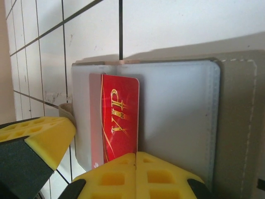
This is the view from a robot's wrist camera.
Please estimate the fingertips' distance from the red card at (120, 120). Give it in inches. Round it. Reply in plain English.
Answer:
Distance is 1 inch.
